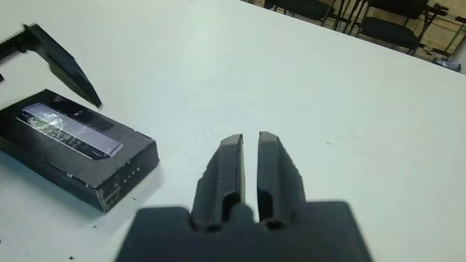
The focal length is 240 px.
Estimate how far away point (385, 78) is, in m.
0.43
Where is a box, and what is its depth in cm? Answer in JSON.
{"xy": [90, 155], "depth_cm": 16.3}
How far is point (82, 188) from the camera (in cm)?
15.2
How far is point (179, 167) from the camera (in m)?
0.20
